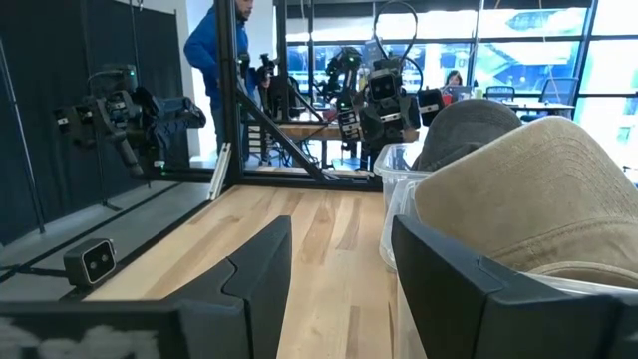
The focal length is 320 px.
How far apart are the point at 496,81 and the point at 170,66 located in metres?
3.944

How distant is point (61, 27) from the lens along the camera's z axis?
238.5 cm

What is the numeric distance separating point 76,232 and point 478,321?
3.140 metres

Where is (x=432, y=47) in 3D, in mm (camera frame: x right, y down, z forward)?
(1503, -1738, 4242)

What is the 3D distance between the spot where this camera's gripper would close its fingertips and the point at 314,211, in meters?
0.548

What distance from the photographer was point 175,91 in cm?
346.4

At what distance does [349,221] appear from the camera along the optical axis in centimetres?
60.6

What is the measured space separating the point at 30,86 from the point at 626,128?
20.074ft

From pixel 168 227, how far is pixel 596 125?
5.206 meters

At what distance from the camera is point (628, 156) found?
3780 millimetres

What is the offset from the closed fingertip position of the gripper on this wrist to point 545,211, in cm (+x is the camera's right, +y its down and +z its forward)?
(13.9, 0.3, 10.2)

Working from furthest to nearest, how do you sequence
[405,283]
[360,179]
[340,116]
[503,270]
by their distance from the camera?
1. [360,179]
2. [340,116]
3. [405,283]
4. [503,270]

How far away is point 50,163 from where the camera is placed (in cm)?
249.2

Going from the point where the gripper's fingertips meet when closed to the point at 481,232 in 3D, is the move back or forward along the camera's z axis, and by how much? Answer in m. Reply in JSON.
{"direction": "forward", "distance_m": 0.119}

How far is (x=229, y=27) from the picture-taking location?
70.3 centimetres

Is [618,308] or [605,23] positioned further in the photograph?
[605,23]

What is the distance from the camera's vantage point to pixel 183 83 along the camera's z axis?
354.4 cm

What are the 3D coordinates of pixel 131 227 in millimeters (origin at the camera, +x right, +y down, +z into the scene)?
(-1502, 388, 2594)

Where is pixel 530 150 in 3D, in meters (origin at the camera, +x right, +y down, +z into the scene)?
(0.140, -0.019, 0.212)

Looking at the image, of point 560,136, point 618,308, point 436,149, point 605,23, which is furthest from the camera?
point 605,23

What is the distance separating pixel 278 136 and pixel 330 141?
1.135m

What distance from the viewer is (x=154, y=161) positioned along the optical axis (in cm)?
86.1

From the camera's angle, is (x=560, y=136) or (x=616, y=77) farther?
(x=616, y=77)

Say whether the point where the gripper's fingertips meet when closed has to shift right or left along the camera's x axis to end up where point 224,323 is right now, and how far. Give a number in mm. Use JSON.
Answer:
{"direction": "left", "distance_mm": 24}

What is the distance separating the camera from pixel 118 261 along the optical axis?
0.472 m

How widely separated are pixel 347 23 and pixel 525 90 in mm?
2482
